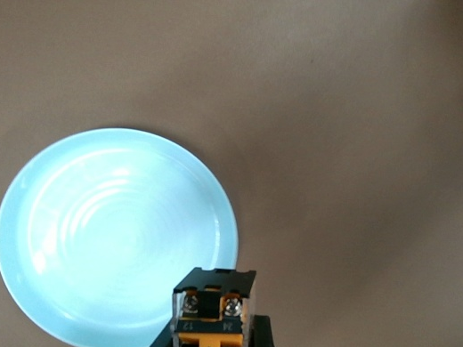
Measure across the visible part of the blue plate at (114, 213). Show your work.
True size ≈ 18.3 cm
Edges: (25, 311), (194, 156)
Size in pixels = sqrt((194 - 25)^2 + (311 - 156)^2) = 229 px
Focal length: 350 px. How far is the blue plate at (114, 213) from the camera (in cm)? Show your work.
Depth = focal length * true size / size in pixels = 350 * 18.3 / 229 = 28.0 cm
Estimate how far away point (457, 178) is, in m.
0.35
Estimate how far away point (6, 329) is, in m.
0.29
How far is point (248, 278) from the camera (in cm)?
14.1
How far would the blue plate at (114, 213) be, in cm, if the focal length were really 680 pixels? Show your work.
Depth = focal length * true size / size in pixels = 680 * 18.3 / 229 = 54.3 cm
